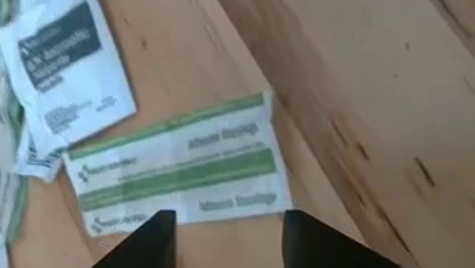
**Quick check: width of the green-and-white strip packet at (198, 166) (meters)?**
0.034 m

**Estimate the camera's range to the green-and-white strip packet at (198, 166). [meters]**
It's about 0.150 m away.

